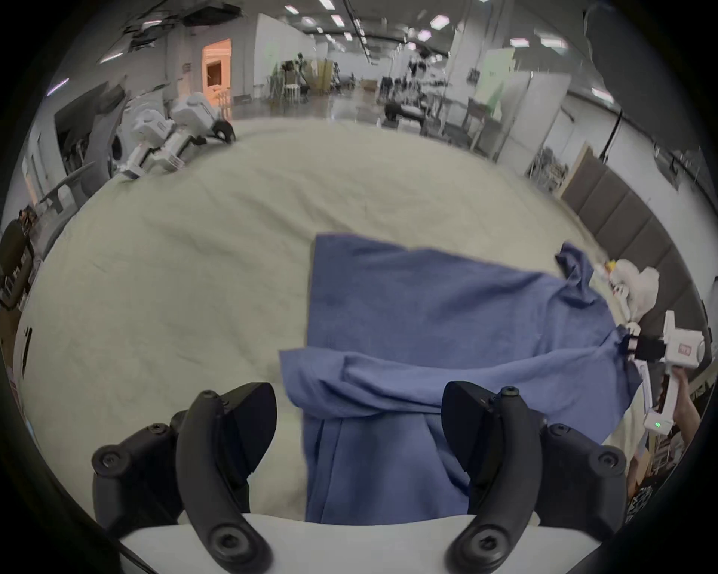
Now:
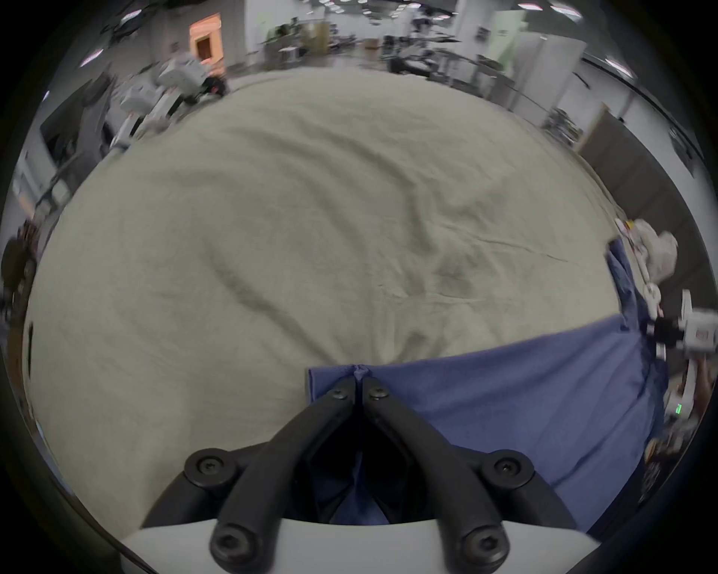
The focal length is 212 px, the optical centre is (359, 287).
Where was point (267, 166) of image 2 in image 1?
[273, 249]
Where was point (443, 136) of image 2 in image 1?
[429, 213]
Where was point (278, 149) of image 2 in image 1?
[282, 230]
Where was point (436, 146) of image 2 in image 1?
[421, 227]
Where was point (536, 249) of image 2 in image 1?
[503, 323]
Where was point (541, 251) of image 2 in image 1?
[508, 324]
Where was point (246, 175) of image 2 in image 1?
[255, 256]
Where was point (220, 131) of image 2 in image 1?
[228, 194]
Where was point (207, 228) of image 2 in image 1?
[224, 308]
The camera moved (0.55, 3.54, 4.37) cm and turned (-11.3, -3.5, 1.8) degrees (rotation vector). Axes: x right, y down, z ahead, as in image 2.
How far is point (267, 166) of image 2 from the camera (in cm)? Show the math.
In image 1: (273, 249)
Lens distortion: too large to triangulate
Estimated depth ≈ 17.3 cm
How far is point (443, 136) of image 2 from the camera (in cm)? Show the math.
In image 1: (429, 213)
Lens distortion: too large to triangulate
Estimated depth ≈ 24.3 cm
